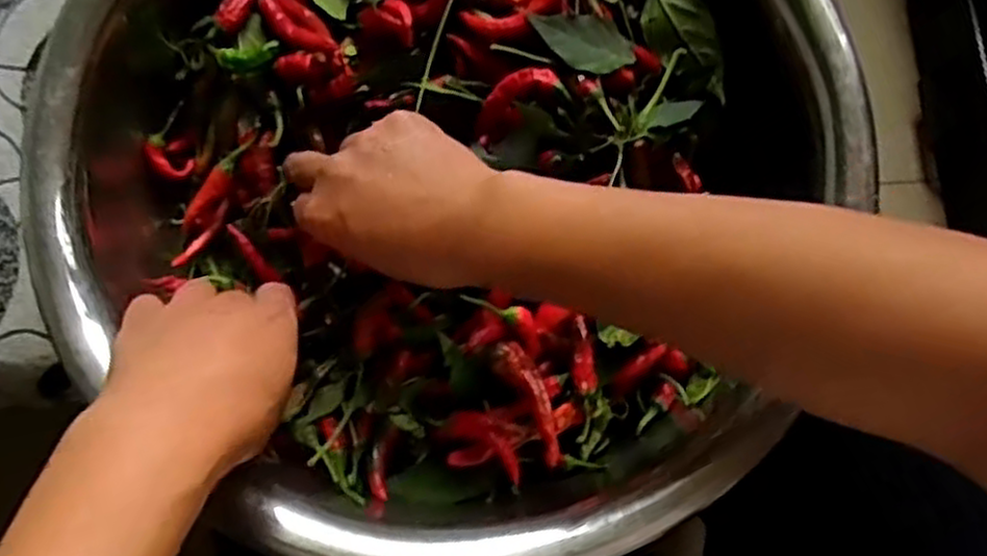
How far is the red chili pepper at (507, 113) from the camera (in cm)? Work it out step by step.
Edge pixels: (476, 137), (551, 69)
Actual size ≈ 5.3 cm
Size in pixels = √((551 - 476)² + (137 - 69)²) = 101 px
Focal length ≈ 780 px
Distance = focal length · actual size / size in pixels = 780 · 5.3 / 101 = 40.9 cm
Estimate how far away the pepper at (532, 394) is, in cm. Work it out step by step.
Edge pixels: (496, 345), (560, 461)
Actual size ≈ 6.7 cm
Size in pixels = √((560 - 496)² + (461 - 345)²) = 132 px
Distance = focal length · actual size / size in pixels = 780 · 6.7 / 132 = 39.6 cm
